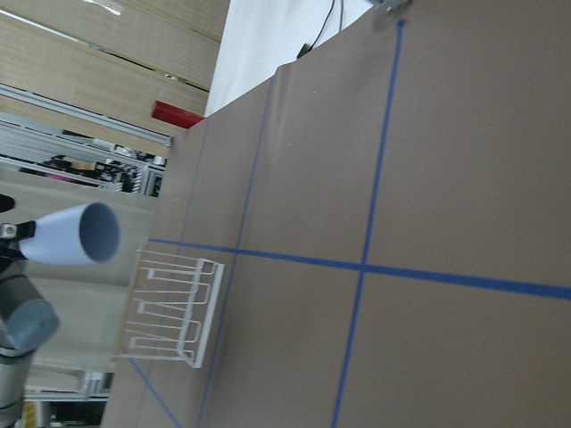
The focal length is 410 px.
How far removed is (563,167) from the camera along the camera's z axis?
0.343 metres

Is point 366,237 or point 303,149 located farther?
point 303,149

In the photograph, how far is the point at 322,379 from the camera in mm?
547

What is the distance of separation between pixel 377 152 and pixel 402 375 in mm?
284

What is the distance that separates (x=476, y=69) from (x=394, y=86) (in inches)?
5.16

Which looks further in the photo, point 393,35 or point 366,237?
point 393,35

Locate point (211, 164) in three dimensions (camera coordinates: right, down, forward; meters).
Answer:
(-0.192, -0.125, 1.074)

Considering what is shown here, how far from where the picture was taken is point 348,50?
68.0 centimetres

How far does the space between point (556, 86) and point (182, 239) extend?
93.0 centimetres

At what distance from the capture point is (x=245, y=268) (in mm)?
809

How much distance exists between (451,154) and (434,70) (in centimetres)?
12.0

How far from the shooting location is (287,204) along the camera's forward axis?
73.7 centimetres

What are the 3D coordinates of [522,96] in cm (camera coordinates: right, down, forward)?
(22.5, -11.0, 39.1)

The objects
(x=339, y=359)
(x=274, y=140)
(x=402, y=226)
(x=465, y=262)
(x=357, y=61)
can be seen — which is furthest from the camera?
(x=274, y=140)

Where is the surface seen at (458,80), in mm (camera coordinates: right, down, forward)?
(196, -150, 467)

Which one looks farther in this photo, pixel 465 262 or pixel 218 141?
pixel 218 141

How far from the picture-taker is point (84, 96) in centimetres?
176.8

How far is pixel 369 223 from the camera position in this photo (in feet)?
1.781

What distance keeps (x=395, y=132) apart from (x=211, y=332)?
568mm

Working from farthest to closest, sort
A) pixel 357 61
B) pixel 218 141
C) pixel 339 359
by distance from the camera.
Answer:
pixel 218 141 → pixel 357 61 → pixel 339 359

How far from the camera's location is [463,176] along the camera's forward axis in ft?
1.414

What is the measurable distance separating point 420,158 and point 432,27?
0.579 feet

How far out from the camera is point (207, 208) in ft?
3.385
